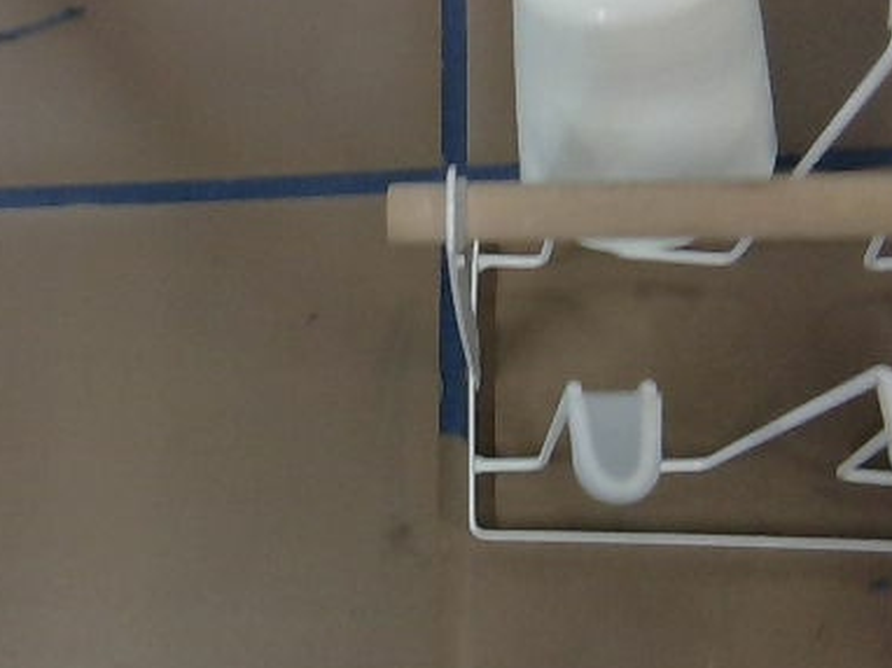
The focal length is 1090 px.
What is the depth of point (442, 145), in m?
0.43
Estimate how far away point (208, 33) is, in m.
0.47
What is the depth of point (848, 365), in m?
0.39
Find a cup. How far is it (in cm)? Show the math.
Location: (638, 45)
Opposite edges: (514, 28), (759, 23)
Span in pixels = √((759 - 514)² + (28 - 23)²) = 245 px
Physical span ≈ 6.2 cm
Depth = focal length × physical span / span in pixels = 1090 × 6.2 / 245 = 27.6 cm
